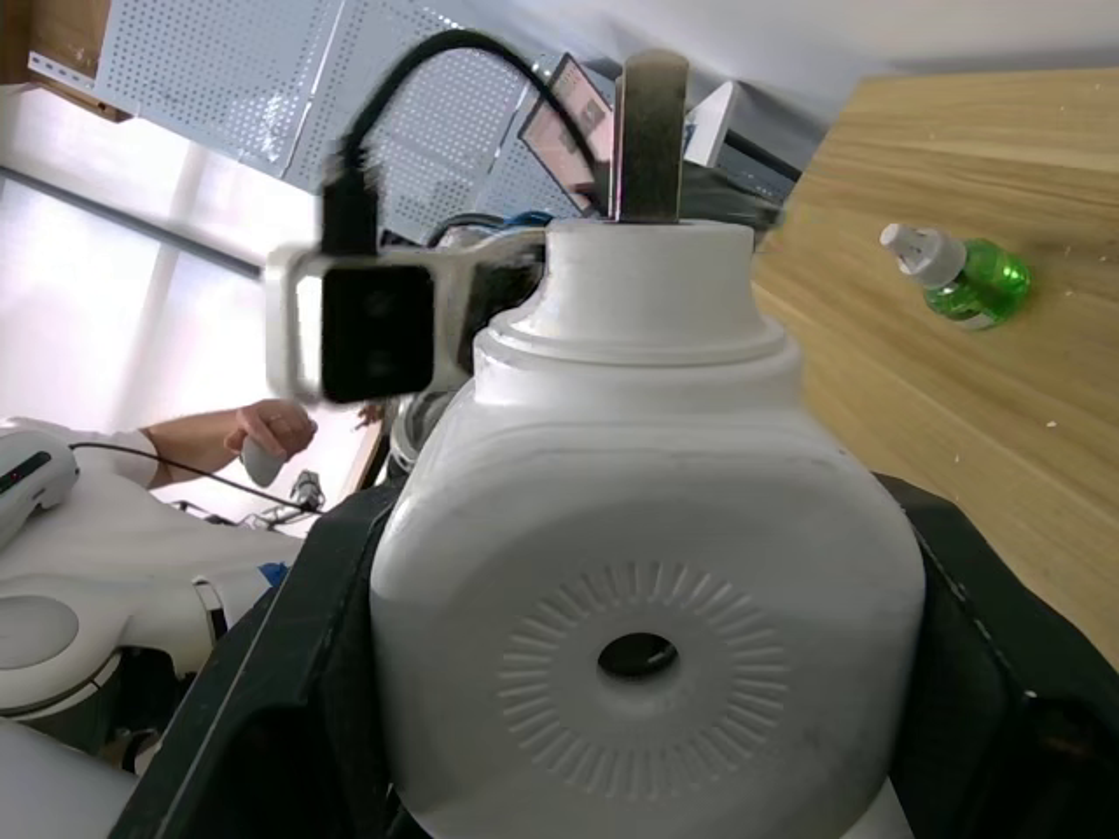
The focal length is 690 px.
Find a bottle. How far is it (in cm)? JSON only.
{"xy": [976, 284], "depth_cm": 38.5}
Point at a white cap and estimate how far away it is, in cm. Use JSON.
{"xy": [934, 257], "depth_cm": 37.3}
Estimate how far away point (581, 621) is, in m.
0.068
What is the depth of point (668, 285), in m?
0.067
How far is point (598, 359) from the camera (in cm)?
6.8
